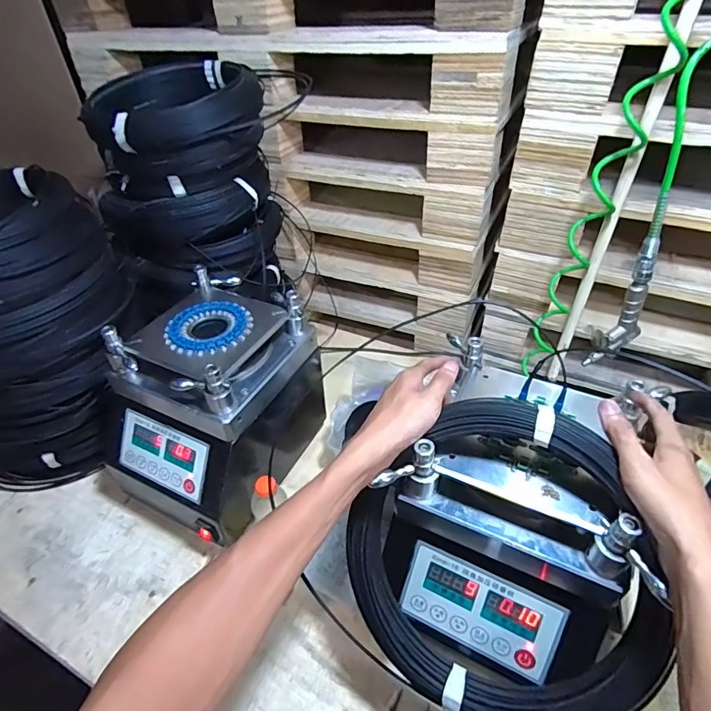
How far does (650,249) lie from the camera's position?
1.810 ft

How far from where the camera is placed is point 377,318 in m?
1.211

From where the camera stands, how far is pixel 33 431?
69.2 centimetres

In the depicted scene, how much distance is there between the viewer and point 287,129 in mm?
1000

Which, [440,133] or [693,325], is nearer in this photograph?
[440,133]

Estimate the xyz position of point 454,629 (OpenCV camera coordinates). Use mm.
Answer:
(104, 287, 465)

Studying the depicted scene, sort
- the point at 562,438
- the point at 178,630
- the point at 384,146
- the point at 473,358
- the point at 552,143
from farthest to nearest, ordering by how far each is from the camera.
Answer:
the point at 384,146 > the point at 552,143 > the point at 473,358 > the point at 562,438 > the point at 178,630

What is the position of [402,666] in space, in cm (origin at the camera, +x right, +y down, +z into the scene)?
(4.6, 30.2, 43.2)

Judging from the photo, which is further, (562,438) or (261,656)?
(261,656)

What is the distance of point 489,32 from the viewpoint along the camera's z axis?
0.707 m

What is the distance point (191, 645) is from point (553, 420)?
13.36 inches

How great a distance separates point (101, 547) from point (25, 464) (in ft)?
0.650

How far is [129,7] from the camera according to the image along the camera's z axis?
3.544ft

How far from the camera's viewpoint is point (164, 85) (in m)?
0.896

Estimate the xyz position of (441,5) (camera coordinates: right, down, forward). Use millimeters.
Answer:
(136, -551, 701)

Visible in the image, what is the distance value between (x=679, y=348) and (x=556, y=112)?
49.5 centimetres

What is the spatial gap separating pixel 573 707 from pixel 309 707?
0.963 feet

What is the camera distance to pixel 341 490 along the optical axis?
1.275ft

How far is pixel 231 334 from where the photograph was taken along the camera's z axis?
61.1 cm

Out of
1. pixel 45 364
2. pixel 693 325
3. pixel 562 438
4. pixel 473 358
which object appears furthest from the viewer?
pixel 693 325

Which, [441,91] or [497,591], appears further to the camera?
[441,91]

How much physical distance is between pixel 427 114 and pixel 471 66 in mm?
102

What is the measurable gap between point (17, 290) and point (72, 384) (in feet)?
0.535
